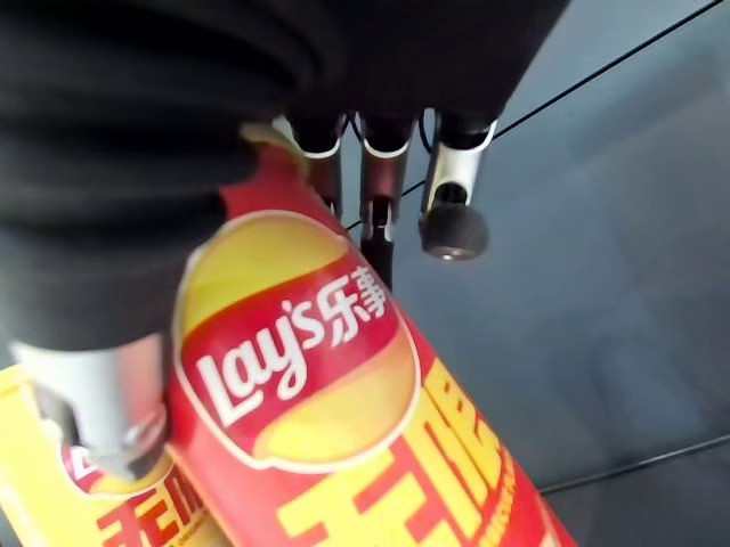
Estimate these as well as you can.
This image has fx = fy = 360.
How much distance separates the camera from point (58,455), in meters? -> 0.116
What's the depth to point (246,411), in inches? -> 2.8
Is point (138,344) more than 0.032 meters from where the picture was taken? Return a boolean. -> true
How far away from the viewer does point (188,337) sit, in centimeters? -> 7.2
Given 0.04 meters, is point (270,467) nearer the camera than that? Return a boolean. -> false
